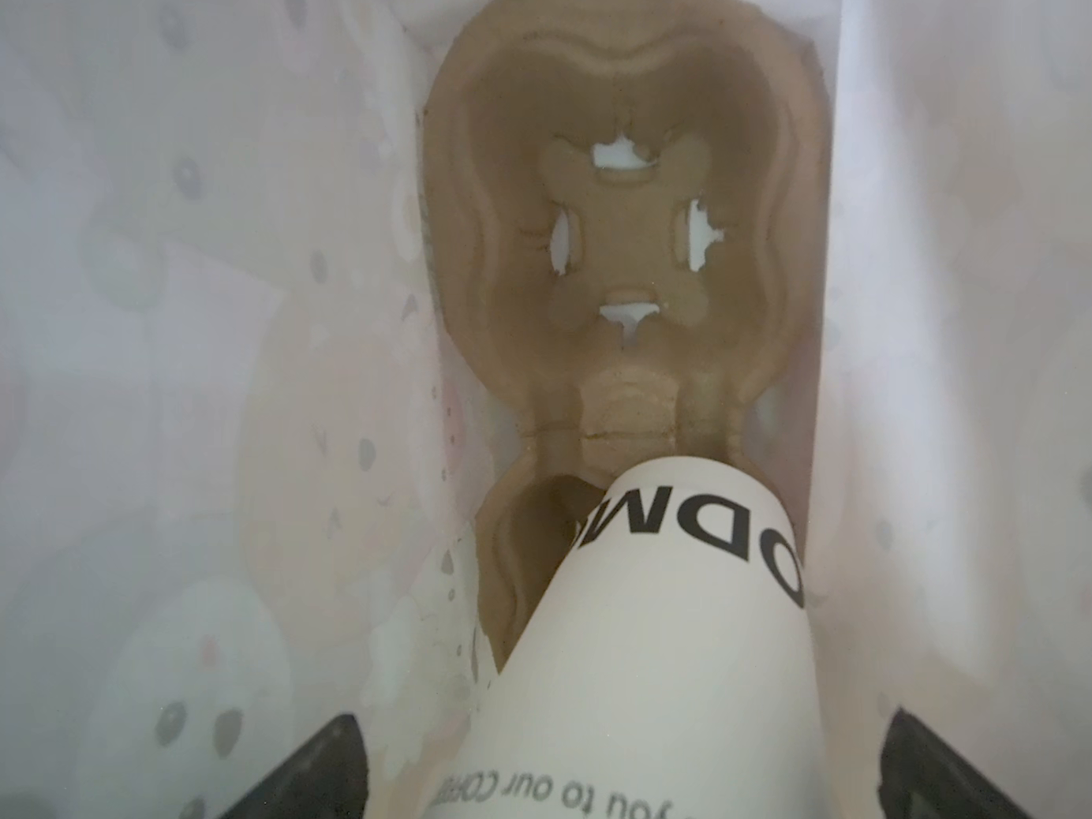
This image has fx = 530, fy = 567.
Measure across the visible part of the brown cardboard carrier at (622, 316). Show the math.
True size ≈ 11.5 cm
Edges: (448, 330), (820, 302)
Apparent size = √((820 − 448)² + (330 − 302)²) = 373 px
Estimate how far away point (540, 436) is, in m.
0.17
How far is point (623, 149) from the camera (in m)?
0.16
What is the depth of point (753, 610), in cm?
11.1
